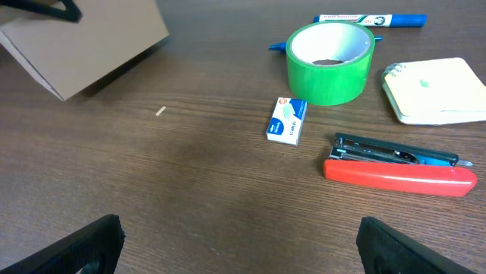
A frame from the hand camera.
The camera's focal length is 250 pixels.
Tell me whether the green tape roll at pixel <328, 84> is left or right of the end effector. right
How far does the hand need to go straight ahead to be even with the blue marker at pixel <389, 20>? 11.4 inches
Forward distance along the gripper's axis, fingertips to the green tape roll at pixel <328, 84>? 7.1 inches
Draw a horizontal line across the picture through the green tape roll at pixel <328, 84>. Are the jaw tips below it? yes
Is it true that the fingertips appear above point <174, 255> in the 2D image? yes
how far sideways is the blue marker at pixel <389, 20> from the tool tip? right by 7.7 inches
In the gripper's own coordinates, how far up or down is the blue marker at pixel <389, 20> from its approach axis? up by 3.0 inches
